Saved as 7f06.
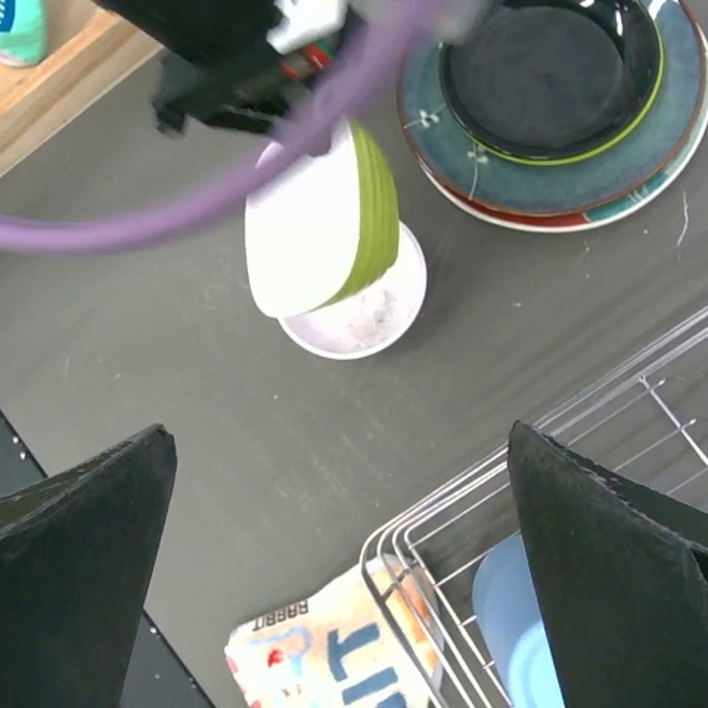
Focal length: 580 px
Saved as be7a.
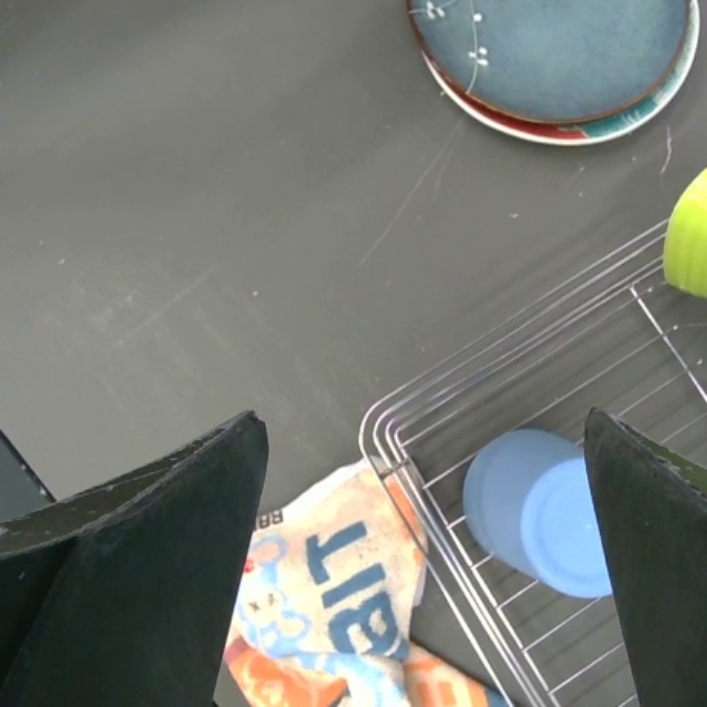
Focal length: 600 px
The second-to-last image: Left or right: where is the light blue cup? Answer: right
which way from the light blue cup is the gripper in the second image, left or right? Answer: left
